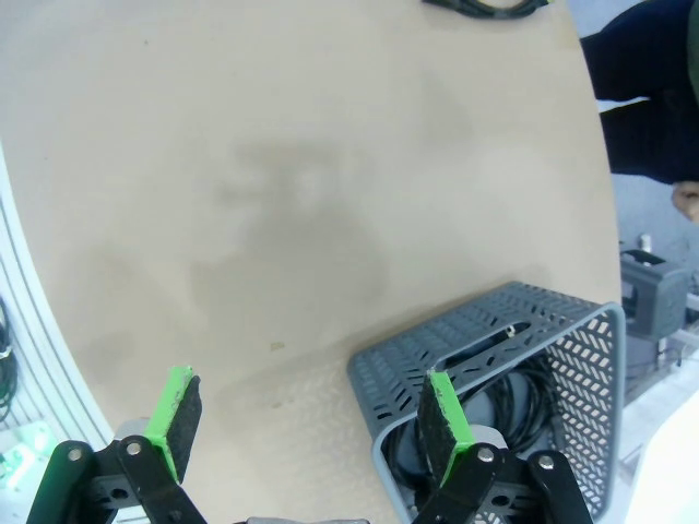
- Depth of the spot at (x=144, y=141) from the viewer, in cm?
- 28.0 cm.
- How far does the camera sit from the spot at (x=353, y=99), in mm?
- 307 mm.
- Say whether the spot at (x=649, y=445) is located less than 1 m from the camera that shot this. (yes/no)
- Yes.
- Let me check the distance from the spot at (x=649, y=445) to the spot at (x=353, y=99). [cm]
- 82.9 cm.
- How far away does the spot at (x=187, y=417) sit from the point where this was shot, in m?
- 0.112 m.
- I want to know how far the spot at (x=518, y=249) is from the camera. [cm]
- 36.4 cm.
